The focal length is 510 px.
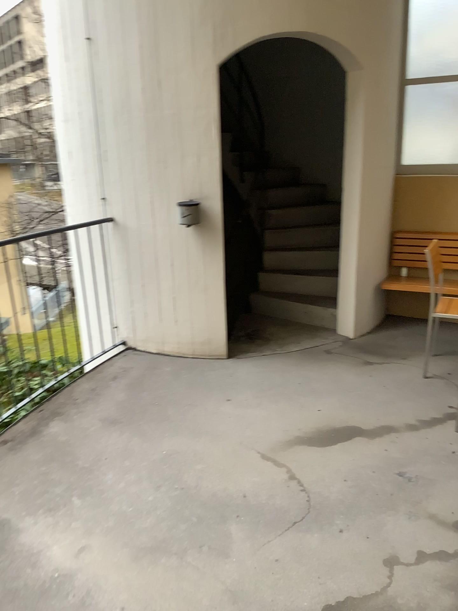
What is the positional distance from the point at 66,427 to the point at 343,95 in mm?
2907

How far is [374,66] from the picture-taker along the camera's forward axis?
3.86 m

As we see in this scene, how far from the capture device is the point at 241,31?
320cm

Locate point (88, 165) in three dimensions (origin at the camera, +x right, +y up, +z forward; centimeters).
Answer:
(-102, 98, 371)

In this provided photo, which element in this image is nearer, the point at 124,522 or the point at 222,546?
the point at 222,546

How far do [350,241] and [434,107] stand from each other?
4.61 feet

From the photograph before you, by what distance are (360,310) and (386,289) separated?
1.24ft

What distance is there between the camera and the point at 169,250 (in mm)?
3590

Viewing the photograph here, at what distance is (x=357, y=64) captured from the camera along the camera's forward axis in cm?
365

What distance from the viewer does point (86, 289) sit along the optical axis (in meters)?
3.98

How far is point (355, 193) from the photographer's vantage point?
3.97 m

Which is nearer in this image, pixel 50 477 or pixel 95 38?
pixel 50 477

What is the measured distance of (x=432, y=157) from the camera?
4379 mm

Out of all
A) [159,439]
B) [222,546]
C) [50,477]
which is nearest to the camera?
[222,546]

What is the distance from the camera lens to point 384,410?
2.91 m

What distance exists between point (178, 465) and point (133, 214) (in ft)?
6.12

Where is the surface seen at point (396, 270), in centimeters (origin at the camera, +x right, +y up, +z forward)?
(148, 26, 446)

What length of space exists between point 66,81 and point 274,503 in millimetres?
3125

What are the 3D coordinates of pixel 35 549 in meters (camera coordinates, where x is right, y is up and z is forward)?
(-0.73, -0.96, 1.94)

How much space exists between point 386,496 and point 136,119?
2.71 m

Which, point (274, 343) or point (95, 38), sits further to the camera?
point (274, 343)

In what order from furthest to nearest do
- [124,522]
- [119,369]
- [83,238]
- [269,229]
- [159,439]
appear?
[269,229], [83,238], [119,369], [159,439], [124,522]

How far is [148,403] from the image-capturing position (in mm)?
3078
